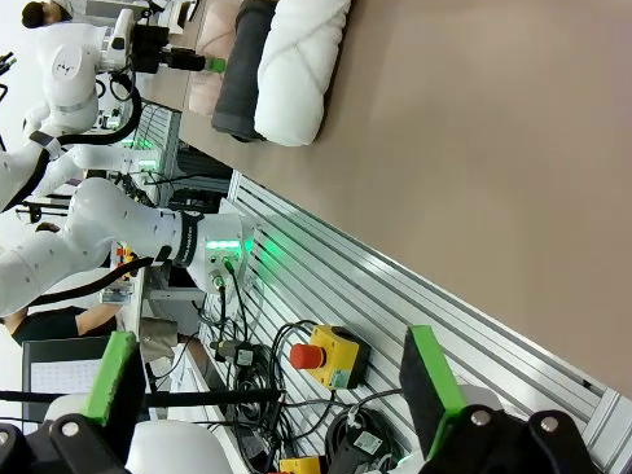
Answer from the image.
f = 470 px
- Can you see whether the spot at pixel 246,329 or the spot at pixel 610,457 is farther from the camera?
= spot at pixel 246,329
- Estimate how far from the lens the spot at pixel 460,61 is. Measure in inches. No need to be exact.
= 15
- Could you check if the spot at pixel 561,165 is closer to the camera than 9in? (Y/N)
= N
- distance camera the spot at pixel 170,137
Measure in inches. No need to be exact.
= 81
